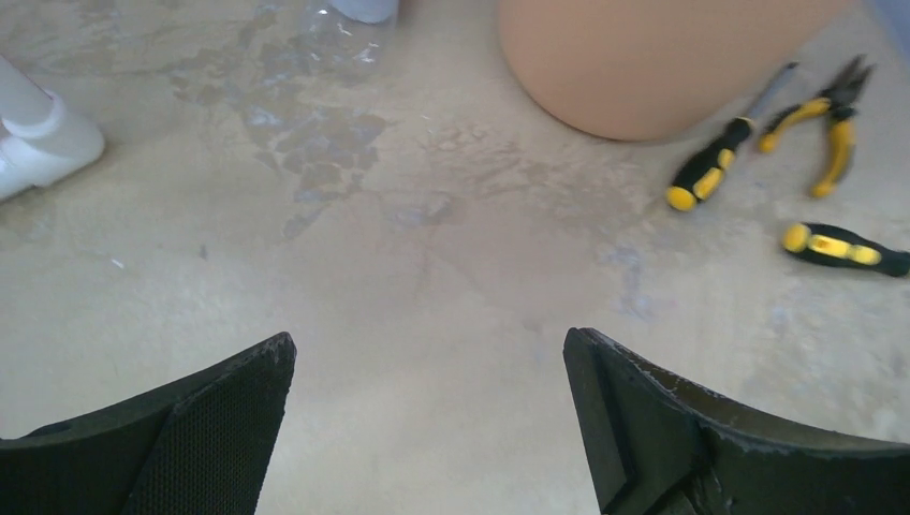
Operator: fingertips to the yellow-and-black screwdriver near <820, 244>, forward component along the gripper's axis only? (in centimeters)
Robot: About 15.2 centimeters along the axis.
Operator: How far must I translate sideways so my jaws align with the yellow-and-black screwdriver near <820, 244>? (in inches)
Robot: About 10.6 inches right, I think.
